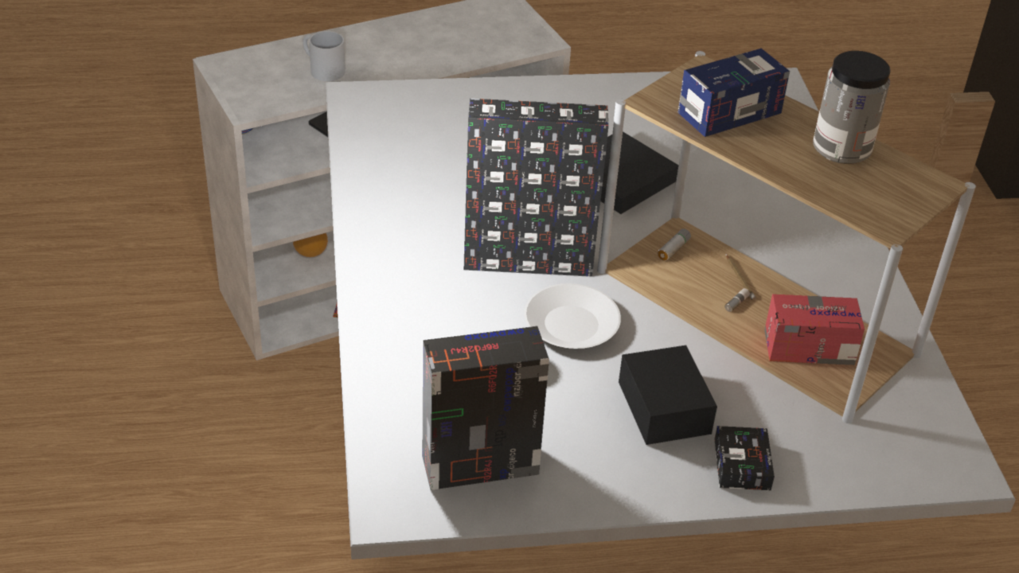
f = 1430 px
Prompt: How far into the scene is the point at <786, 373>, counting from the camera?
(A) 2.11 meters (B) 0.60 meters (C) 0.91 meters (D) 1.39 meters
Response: (A) 2.11 meters

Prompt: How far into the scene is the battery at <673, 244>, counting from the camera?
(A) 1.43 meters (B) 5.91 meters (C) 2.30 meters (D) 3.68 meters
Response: (C) 2.30 meters

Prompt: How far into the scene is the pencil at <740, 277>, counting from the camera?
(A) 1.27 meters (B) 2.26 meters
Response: (B) 2.26 meters

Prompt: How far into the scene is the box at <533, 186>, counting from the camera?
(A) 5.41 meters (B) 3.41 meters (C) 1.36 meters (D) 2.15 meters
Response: (D) 2.15 meters

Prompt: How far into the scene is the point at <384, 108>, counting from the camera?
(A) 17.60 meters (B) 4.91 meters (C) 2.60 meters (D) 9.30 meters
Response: (C) 2.60 meters

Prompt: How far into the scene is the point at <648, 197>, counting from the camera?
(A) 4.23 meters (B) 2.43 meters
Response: (B) 2.43 meters

